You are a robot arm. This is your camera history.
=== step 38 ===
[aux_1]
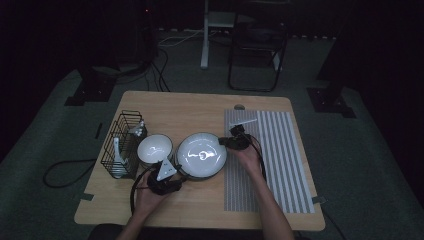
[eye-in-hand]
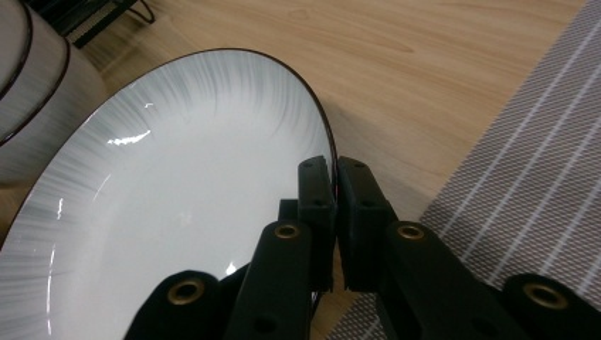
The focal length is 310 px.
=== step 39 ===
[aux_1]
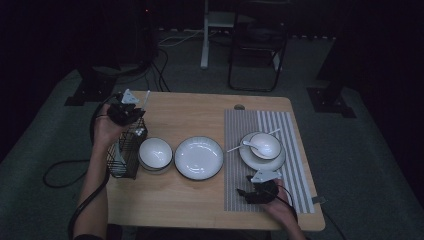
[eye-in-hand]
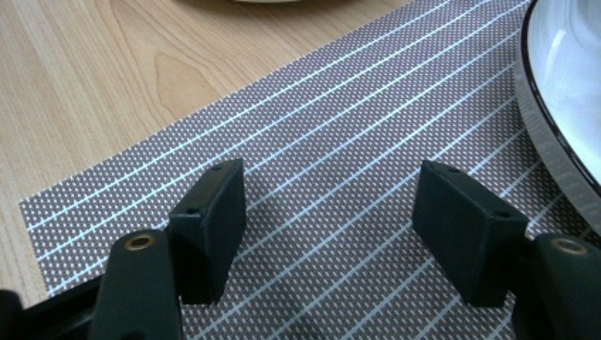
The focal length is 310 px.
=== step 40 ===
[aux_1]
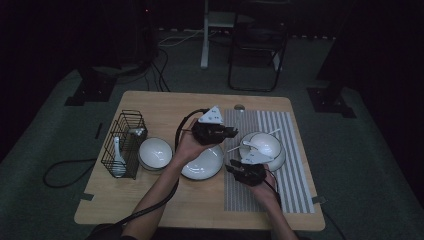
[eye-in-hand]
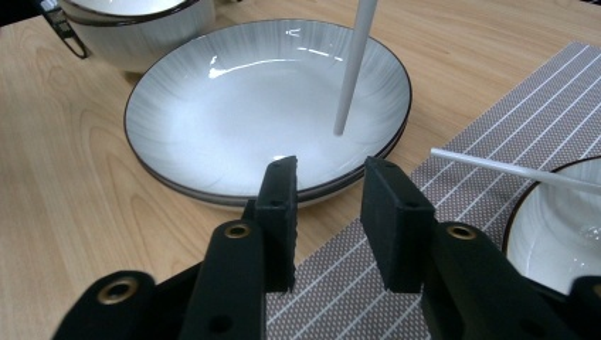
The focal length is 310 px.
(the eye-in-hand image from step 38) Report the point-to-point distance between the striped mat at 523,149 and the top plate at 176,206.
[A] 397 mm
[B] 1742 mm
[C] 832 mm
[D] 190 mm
[D] 190 mm
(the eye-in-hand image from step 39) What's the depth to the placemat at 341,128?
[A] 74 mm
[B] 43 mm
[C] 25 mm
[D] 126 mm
[D] 126 mm
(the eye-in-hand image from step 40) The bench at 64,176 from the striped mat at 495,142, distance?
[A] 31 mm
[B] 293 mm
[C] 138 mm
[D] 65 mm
[B] 293 mm
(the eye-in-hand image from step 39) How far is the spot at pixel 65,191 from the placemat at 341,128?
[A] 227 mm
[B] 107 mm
[B] 107 mm
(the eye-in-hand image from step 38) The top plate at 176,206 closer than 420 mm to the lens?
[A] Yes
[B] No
[A] Yes
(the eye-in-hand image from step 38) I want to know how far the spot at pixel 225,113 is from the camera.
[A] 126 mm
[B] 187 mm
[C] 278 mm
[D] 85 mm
[B] 187 mm
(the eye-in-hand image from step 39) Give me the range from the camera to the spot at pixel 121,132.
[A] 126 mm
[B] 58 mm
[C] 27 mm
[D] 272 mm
[A] 126 mm
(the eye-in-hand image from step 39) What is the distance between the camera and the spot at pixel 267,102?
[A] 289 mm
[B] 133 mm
[B] 133 mm
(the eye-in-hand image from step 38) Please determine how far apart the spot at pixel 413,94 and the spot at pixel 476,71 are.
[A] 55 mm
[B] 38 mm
[B] 38 mm
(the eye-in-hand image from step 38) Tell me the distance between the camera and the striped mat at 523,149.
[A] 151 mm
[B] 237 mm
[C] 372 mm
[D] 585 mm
[A] 151 mm
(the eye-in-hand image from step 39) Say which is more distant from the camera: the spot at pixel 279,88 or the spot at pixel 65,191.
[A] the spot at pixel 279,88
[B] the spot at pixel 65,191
[A] the spot at pixel 279,88
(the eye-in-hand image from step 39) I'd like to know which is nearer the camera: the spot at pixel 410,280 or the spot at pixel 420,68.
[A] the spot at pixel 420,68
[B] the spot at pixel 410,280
[B] the spot at pixel 410,280
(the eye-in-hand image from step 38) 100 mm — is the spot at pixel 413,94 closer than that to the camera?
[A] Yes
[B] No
[B] No
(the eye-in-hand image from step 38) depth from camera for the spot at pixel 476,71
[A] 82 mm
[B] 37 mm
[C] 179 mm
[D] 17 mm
[C] 179 mm
